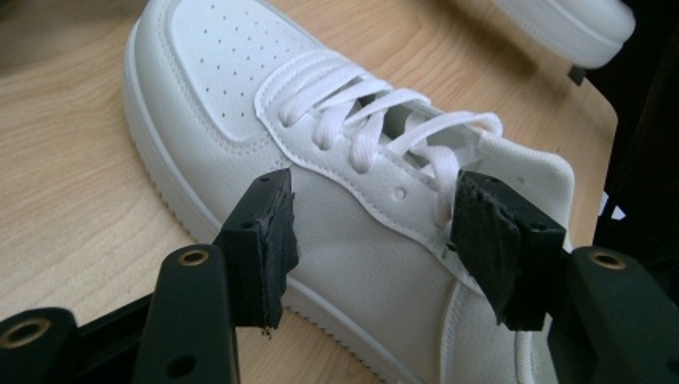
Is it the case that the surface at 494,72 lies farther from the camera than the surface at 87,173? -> Yes
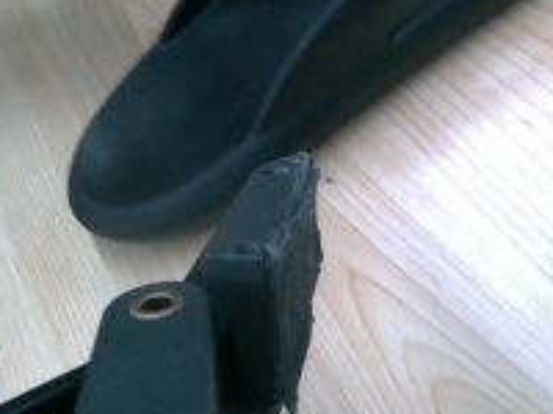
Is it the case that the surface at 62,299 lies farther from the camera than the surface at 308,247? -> Yes
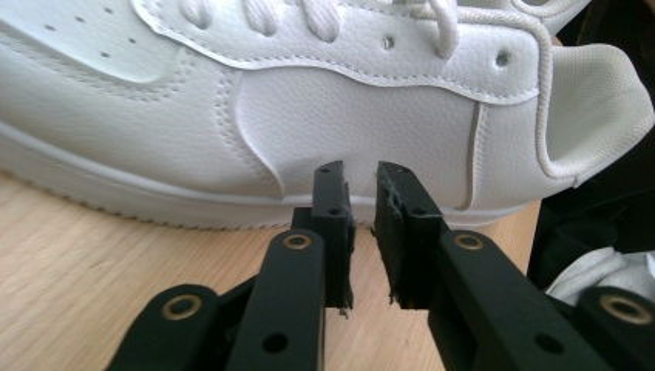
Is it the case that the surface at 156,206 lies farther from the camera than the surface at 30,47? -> Yes
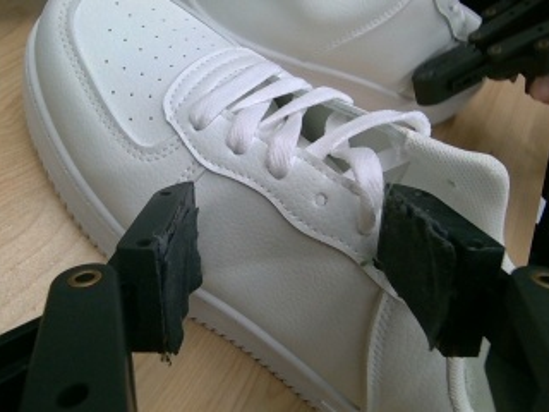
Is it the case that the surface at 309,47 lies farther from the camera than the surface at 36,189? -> Yes
